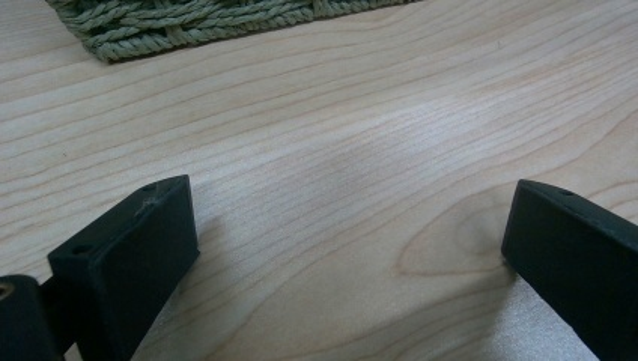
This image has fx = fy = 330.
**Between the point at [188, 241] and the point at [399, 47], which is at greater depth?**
point at [399, 47]

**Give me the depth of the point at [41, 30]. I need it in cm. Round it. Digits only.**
14

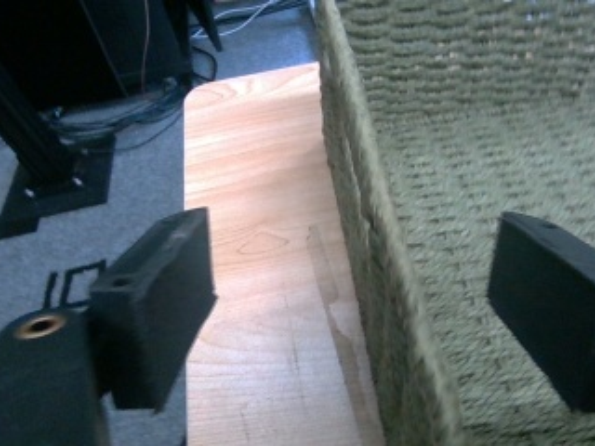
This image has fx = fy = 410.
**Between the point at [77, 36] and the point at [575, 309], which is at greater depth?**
point at [77, 36]

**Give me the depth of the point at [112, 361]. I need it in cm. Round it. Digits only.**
7

